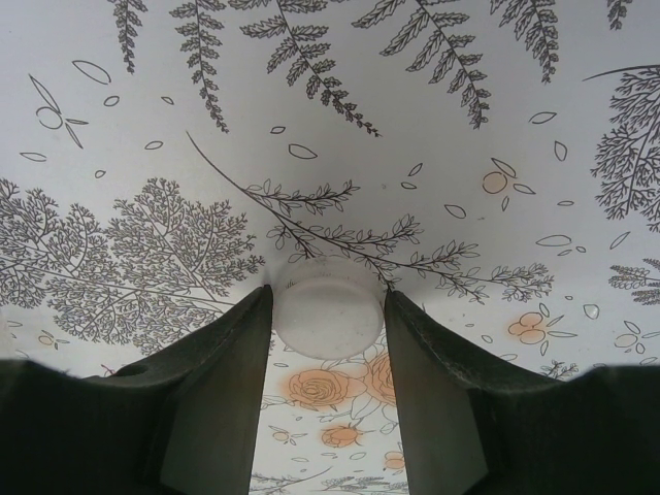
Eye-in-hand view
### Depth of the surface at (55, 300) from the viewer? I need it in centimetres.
Around 15.6 centimetres.

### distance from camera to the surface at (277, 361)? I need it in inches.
Around 6.7 inches.

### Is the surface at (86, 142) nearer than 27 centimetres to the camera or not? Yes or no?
Yes.

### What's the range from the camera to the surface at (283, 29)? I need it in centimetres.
Around 10.1 centimetres.

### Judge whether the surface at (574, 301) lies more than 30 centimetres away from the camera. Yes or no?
No.

